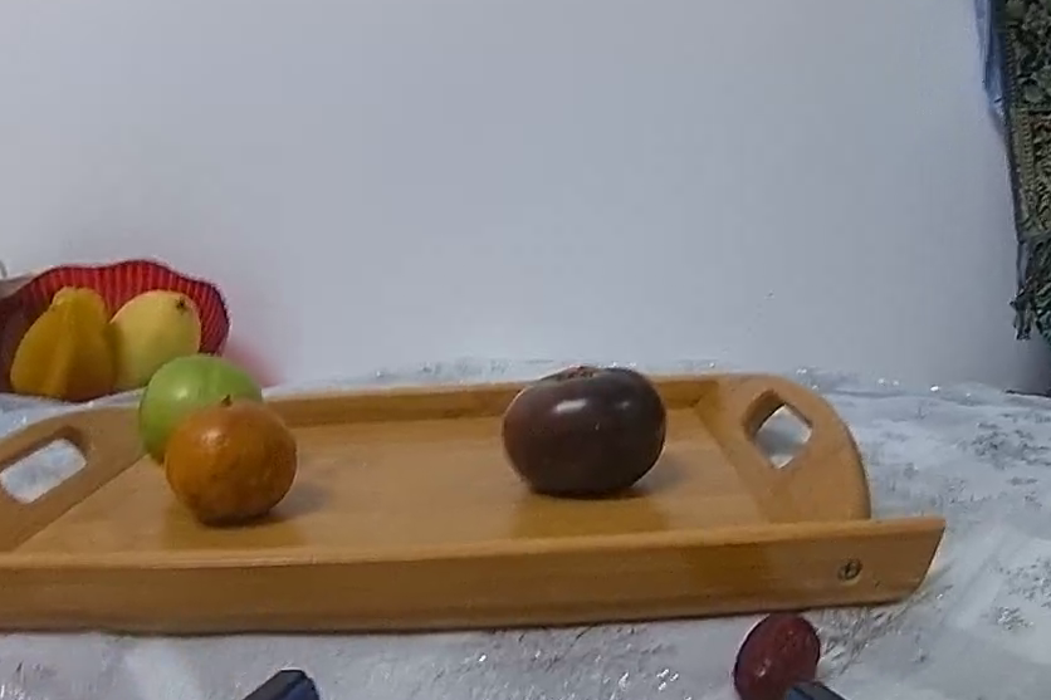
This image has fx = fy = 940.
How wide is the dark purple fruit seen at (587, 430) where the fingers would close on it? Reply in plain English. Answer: 65 mm or so.
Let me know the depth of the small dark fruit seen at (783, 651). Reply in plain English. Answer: About 236 mm.
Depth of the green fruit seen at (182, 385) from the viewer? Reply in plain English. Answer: I'd estimate 394 mm.
